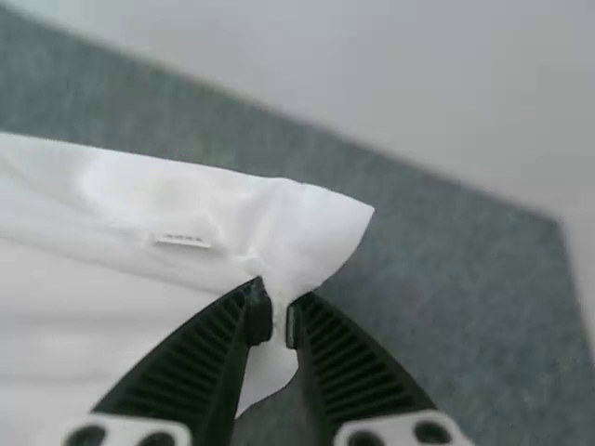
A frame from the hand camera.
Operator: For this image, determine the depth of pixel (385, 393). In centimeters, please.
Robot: 9 centimeters.
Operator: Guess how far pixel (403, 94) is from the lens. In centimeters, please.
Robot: 52 centimeters.
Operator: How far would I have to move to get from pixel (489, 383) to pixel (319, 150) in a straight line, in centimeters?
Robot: 33 centimeters.
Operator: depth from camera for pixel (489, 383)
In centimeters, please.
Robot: 45 centimeters.
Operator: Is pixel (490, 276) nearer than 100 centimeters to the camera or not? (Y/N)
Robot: Y.
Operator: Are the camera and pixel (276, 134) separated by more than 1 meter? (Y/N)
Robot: N.
